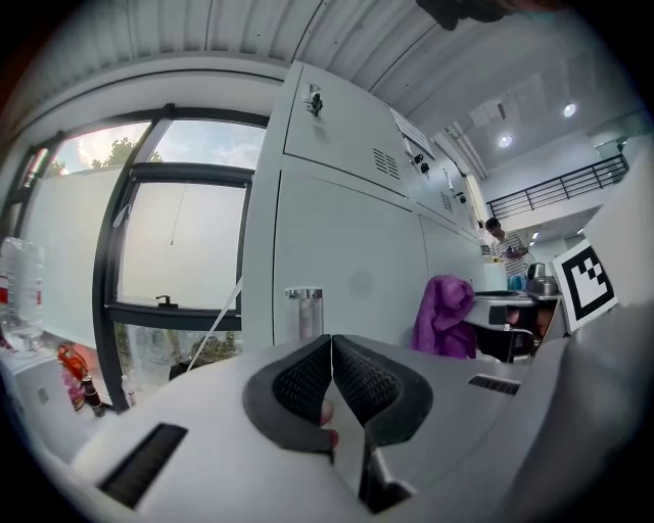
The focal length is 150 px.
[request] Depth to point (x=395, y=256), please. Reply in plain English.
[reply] From the lens, point (x=395, y=256) is about 24.1 cm away.
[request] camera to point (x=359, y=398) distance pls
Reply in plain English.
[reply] Point (x=359, y=398) appears at a camera distance of 7.2 cm.
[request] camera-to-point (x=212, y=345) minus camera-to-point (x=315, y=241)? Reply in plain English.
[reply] With point (x=315, y=241) set to zero depth, point (x=212, y=345) sits at 48.6 cm.
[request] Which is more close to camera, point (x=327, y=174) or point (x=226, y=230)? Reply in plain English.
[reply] Out of point (x=327, y=174) and point (x=226, y=230), closest to the camera is point (x=327, y=174).
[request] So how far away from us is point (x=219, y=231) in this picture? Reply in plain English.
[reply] In this image, the depth of point (x=219, y=231) is roughly 71.7 cm.
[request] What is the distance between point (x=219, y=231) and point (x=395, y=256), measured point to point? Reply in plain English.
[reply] The distance of point (x=219, y=231) from point (x=395, y=256) is about 85.2 cm.
